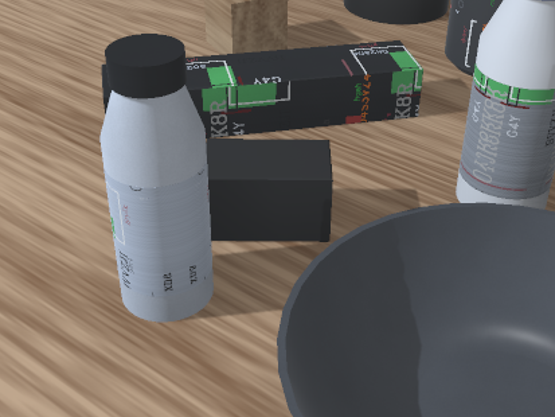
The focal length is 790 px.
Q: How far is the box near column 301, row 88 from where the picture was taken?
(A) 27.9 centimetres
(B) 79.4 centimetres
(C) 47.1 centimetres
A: C
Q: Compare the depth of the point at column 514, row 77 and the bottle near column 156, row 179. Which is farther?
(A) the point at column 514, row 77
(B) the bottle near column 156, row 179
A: A
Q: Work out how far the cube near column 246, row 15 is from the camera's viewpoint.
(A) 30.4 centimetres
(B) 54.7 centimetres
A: B
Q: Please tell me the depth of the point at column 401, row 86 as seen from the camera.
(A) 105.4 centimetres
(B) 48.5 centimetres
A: B
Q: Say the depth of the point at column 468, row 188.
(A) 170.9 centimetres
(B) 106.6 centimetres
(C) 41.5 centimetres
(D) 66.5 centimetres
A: C
